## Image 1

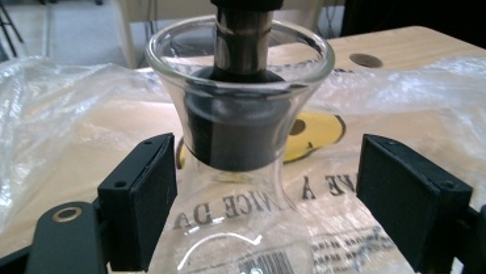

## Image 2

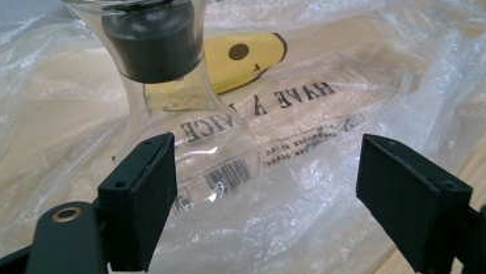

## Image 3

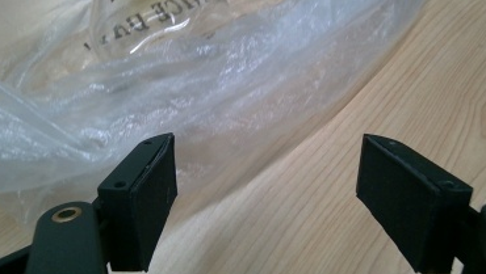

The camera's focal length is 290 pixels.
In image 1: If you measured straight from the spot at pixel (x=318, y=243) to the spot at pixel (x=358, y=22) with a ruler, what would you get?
1.478 m
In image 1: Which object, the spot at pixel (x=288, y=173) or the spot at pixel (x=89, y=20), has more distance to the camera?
the spot at pixel (x=89, y=20)
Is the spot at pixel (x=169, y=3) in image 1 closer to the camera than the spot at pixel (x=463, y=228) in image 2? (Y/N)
N
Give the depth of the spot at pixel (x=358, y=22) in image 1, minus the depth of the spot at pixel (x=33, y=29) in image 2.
1.244 m
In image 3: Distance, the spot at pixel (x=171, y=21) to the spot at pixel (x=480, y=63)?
0.238 m
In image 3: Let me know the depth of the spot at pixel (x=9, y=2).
0.197 m
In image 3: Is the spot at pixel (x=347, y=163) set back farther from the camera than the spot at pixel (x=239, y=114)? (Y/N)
Y
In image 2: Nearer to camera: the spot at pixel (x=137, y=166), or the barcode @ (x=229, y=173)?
the spot at pixel (x=137, y=166)
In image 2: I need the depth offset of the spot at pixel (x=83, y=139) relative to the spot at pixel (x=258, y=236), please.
0.104 m
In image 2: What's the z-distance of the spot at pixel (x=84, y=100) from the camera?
0.212 m
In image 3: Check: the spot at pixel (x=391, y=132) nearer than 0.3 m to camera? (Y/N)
Y
